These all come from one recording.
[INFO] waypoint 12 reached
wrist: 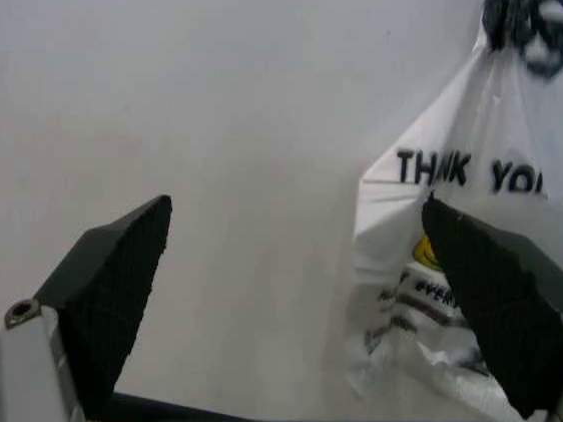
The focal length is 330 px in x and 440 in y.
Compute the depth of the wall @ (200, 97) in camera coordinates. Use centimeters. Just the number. 42.5
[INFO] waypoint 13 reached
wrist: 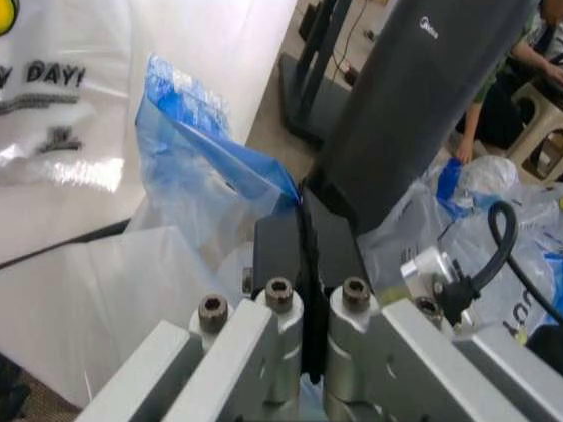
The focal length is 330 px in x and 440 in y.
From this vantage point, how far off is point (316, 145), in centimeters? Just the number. 116.2
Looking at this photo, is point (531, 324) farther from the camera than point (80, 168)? Yes
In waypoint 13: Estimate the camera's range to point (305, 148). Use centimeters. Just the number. 116.7
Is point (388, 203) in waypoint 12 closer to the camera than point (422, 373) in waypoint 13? No
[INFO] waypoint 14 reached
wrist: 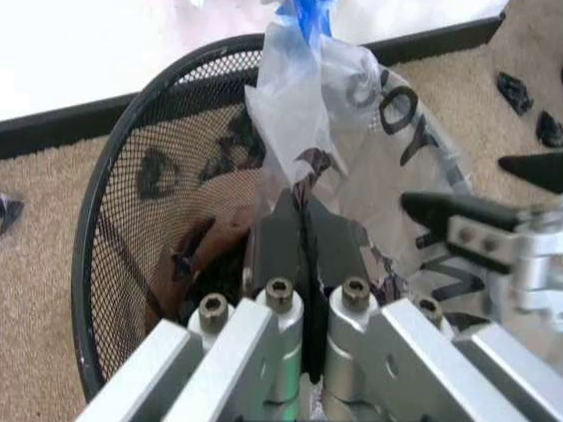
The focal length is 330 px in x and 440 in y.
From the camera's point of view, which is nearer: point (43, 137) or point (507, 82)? point (43, 137)
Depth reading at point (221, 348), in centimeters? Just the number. 7.0
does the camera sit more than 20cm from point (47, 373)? Yes
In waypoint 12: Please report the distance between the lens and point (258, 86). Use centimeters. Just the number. 42.3
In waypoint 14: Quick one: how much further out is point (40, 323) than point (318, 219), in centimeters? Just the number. 24.9
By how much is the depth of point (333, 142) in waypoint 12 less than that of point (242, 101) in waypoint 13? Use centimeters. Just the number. 21.6
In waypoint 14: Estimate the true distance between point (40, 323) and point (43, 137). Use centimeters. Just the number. 18.4
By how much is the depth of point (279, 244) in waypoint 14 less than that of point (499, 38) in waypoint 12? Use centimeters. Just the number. 29.2
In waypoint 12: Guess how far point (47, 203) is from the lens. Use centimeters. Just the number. 45.8
